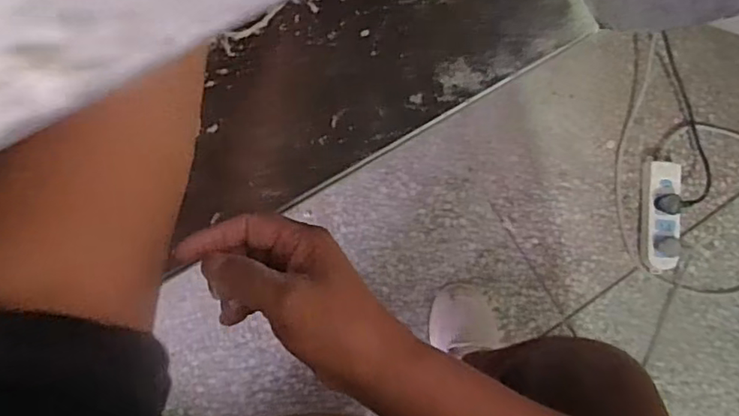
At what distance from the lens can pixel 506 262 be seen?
0.876m

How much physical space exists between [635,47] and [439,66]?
0.608m

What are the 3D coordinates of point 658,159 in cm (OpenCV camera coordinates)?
(46.0, -7.7, 86.2)

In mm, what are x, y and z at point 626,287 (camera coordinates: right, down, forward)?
(410, 125, 881)

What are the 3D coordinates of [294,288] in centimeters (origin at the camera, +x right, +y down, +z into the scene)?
(-4.0, 4.3, 31.9)

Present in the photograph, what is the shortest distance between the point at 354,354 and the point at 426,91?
0.209 metres

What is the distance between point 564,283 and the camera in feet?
2.881

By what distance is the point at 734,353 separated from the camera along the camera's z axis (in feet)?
2.899

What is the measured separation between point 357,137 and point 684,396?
759 mm

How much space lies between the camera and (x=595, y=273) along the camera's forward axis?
878mm

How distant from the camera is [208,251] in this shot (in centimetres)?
34.0

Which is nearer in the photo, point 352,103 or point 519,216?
point 352,103

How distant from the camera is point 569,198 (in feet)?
2.897

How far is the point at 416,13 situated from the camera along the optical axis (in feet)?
1.416

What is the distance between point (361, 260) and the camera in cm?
87.6

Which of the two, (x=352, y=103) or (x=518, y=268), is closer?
(x=352, y=103)

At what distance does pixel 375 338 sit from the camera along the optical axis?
0.323 meters

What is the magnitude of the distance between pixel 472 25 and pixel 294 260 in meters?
0.229

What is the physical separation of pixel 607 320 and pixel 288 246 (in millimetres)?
704

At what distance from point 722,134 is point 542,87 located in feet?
1.002
